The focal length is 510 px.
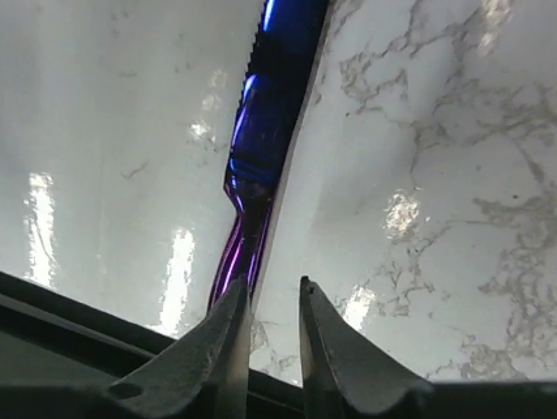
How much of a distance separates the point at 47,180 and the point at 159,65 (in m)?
0.07

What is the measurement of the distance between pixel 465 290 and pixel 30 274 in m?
0.19

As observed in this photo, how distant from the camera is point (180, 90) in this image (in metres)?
0.17

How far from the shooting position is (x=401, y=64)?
0.15 metres

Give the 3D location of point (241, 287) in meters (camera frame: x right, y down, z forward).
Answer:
(-0.010, 0.021, 0.137)

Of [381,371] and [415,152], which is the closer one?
[381,371]

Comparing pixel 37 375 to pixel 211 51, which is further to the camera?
pixel 37 375

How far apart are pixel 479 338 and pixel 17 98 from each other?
19.2cm

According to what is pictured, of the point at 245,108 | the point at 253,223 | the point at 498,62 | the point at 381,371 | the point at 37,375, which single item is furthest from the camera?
the point at 37,375

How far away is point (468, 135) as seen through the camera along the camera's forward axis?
0.500 ft

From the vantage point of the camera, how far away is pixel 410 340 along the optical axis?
19.6cm

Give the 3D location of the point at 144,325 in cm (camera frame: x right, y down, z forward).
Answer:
(-6.1, 5.3, 23.0)

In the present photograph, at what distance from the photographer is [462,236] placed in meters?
0.17

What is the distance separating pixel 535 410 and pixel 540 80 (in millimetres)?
130

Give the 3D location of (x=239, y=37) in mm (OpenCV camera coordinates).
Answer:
(-12, -52, 155)

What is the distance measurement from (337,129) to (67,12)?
95mm

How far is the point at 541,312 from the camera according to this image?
176 millimetres

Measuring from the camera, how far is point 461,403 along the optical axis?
33 millimetres

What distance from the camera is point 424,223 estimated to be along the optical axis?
17.1 centimetres

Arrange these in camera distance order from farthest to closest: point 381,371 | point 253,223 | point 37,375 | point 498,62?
1. point 37,375
2. point 253,223
3. point 498,62
4. point 381,371

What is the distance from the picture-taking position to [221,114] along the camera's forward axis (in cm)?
16.9

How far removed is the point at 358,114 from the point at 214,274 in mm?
88
